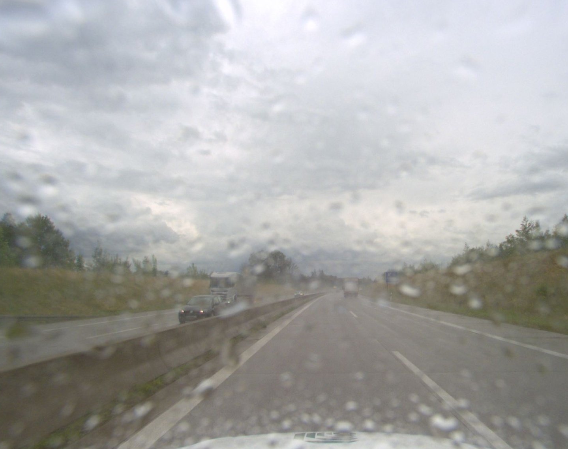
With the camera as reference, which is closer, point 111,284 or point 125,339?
point 125,339

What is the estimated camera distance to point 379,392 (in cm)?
534

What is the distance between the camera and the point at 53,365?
4.53 m

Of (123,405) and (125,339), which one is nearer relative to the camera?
(123,405)

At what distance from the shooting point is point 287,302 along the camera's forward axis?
36.8 m

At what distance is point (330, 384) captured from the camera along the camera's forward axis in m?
5.87

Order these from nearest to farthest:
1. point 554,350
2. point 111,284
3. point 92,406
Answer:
point 92,406 → point 554,350 → point 111,284

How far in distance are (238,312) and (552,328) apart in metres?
11.7

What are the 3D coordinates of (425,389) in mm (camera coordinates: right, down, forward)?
(2190, 2488, 5416)

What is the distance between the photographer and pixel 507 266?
33.8 m

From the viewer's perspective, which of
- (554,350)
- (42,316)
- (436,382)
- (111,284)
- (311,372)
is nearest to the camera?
(436,382)

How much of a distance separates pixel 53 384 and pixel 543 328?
49.2ft

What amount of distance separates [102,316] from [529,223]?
128ft

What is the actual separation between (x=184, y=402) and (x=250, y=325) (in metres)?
10.1

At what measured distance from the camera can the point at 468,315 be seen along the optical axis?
20489 millimetres

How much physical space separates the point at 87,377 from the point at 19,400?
1041mm

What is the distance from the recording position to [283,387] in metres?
5.86

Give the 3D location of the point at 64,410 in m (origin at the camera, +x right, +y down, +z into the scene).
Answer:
(-2.48, 2.09, 4.33)

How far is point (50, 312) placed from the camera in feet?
90.5

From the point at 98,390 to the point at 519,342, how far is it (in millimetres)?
10228

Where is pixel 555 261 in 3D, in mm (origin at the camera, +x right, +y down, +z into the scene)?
(19837, 2542, 26014)

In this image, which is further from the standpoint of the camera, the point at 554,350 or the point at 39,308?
the point at 39,308

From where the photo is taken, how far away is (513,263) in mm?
32583
